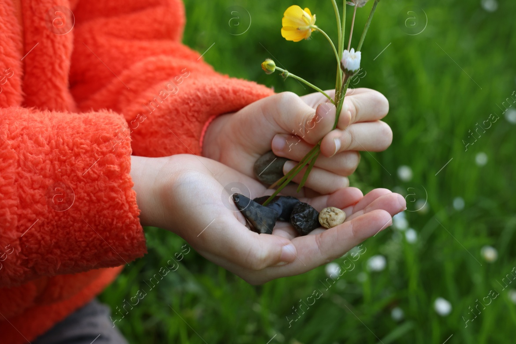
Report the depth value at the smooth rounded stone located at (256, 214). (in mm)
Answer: 368mm
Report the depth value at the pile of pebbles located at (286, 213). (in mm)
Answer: 392mm
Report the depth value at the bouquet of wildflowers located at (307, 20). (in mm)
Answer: 332mm
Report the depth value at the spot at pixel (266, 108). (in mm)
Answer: 382mm
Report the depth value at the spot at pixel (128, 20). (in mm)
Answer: 446mm
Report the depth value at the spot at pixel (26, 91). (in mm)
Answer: 393mm
